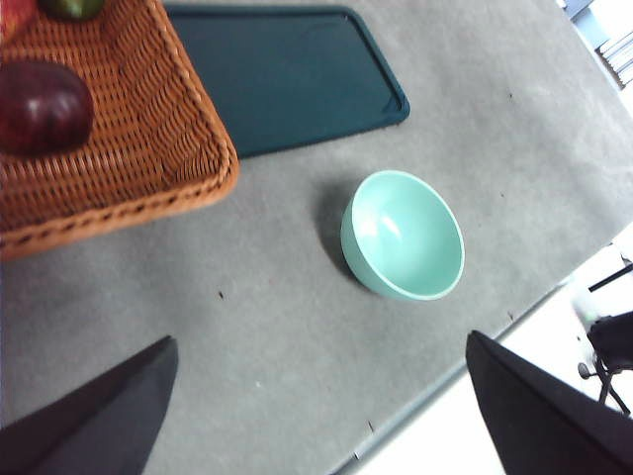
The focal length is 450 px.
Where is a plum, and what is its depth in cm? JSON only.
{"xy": [40, 104], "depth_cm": 26.7}
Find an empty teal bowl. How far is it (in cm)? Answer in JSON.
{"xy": [404, 235], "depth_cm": 45.0}
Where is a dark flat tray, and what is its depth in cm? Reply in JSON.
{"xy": [287, 74], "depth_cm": 46.6}
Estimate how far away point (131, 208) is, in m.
0.273
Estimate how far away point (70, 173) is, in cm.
31.9
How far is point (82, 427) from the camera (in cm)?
8.2
